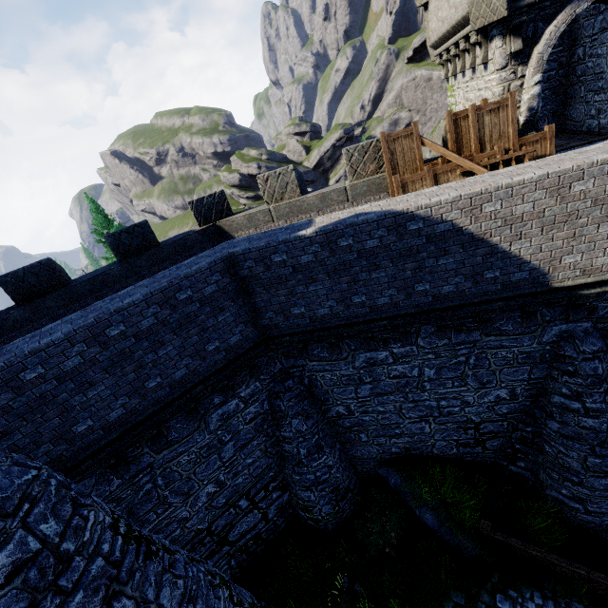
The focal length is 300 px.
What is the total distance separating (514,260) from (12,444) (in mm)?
10645

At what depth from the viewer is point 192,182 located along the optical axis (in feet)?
261

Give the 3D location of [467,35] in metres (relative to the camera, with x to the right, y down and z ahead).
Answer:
(4.87, -7.97, 9.03)

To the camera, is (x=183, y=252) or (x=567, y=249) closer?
(x=567, y=249)

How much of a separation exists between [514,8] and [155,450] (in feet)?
47.3

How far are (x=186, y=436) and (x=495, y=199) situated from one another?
929cm

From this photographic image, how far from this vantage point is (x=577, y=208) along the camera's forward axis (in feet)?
19.2

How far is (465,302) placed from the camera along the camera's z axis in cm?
712

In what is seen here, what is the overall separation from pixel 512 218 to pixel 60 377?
945cm

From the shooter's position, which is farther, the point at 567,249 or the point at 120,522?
the point at 567,249

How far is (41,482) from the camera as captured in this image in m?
4.69

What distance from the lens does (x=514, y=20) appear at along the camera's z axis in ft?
25.3

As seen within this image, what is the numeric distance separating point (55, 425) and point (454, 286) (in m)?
8.92

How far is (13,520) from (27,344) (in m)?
2.94

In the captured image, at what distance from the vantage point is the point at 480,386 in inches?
357

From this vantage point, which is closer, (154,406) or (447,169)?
(154,406)

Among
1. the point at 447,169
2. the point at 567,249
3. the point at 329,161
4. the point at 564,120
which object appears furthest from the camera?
the point at 329,161

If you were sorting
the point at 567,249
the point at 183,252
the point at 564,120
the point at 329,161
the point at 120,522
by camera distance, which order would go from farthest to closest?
the point at 329,161 → the point at 564,120 → the point at 183,252 → the point at 567,249 → the point at 120,522

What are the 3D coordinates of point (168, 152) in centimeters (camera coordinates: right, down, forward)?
(-3518, -3938, 7900)

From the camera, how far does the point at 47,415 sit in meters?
5.93

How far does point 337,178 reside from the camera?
62.4 m

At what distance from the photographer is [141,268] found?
9992 mm

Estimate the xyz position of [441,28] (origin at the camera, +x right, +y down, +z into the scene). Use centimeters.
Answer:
(476, -956, 1053)
